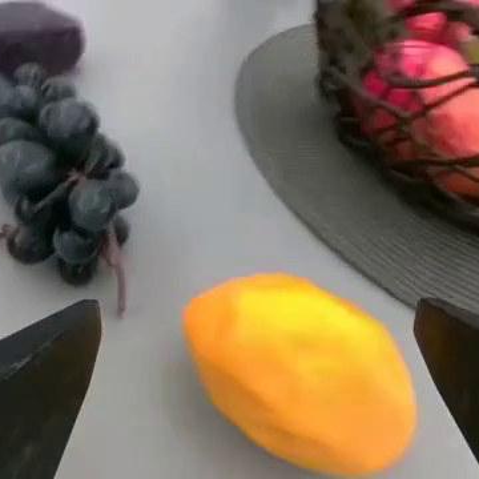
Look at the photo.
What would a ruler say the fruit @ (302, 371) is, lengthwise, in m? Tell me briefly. Roughly 0.078 meters at its longest.
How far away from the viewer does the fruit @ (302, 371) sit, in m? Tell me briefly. 0.122 meters, roughly.
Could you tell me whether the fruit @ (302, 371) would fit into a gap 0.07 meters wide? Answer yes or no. yes
